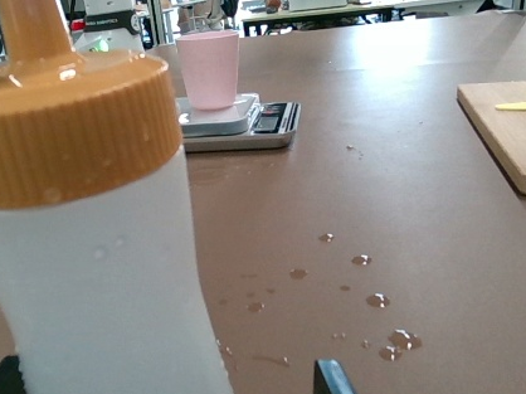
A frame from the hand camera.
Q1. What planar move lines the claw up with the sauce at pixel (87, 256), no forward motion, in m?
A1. left 0.016 and up 0.053

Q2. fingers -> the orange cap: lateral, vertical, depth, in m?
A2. left 0.021, up 0.081 and back 0.063

